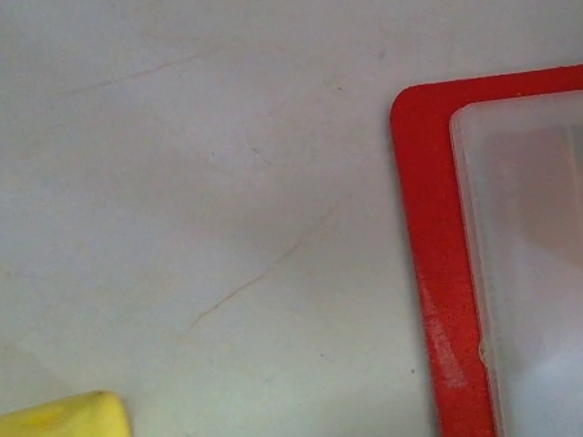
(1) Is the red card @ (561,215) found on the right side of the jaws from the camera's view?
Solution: Yes
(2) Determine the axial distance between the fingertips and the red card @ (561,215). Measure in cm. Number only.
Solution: 2.8
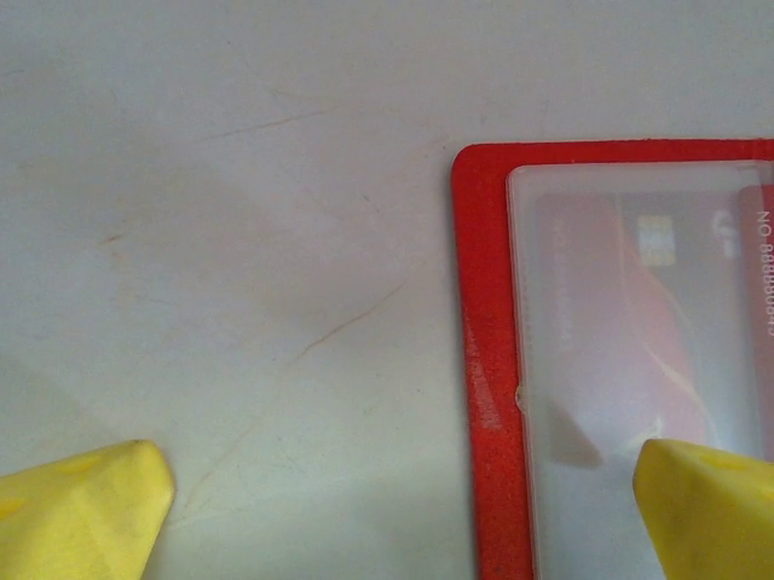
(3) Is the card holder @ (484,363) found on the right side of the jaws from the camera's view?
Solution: Yes
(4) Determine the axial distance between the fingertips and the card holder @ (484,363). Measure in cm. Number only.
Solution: 1.5
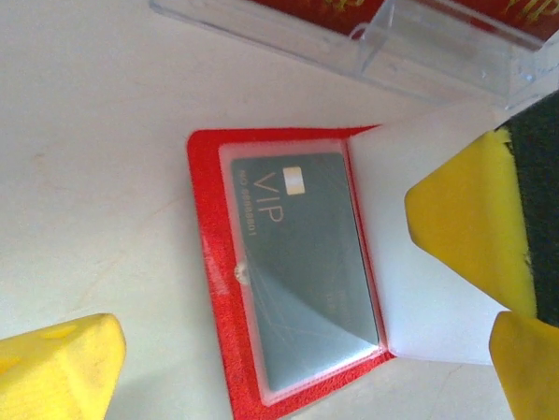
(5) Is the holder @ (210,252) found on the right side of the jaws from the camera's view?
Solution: No
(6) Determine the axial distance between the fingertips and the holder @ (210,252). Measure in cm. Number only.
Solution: 3.7
